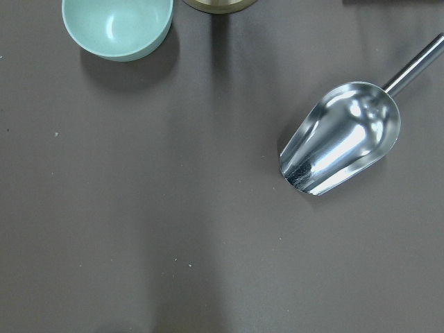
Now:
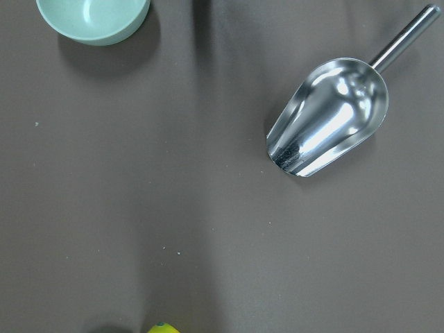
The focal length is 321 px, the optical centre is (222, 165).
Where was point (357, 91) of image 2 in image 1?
[370, 114]
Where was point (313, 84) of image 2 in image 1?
[327, 105]
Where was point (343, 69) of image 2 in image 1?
[356, 91]
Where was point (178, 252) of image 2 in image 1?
[189, 264]
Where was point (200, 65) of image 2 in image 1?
[217, 83]
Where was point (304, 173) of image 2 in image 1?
[315, 192]
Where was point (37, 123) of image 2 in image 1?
[56, 134]
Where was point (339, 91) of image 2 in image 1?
[352, 113]
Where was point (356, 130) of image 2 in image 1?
[367, 151]
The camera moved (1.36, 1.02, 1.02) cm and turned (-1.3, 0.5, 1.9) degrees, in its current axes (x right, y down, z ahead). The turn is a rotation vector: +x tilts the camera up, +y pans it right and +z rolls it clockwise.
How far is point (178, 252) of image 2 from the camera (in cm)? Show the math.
Match in image 1: (189, 264)
Lens distortion: small
With the camera's turn undone = (189, 264) rotated by (1.3, -0.5, -1.9) degrees = (190, 257)
Parallax in x = 190 − 178 = 12 px
Pixels from centre = 190 − 222 = -32 px
Depth = (focal length × move right − pixels from centre × move ahead) / parallax = (321 × 1.36 − (-32) × 1.02) / 12 = (436.56 − (-32.64)) / 12 = 469.2 / 12 = 39.1 cm
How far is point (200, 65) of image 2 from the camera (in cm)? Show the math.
Match in image 1: (217, 83)
Lens distortion: small
With the camera's turn undone = (217, 83) rotated by (1.3, -0.5, -1.9) degrees = (211, 75)
Parallax in x = 211 − 200 = 11 px
Pixels from centre = 211 − 222 = -11 px
Depth = (focal length × move right − pixels from centre × move ahead) / parallax = (321 × 1.36 − (-11) × 1.02) / 11 = (436.56 − (-11.22)) / 11 = 447.78 / 11 = 40.7 cm
